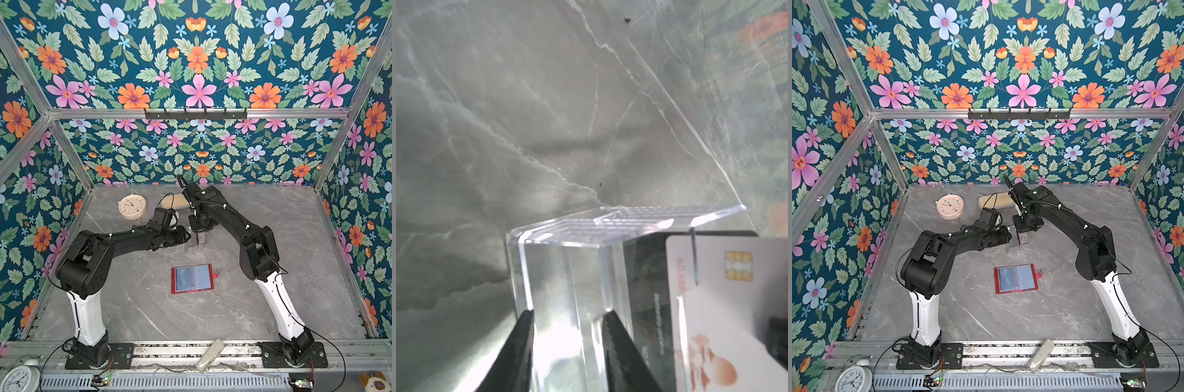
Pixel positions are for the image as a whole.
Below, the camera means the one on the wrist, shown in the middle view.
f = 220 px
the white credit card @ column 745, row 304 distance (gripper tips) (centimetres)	7.1
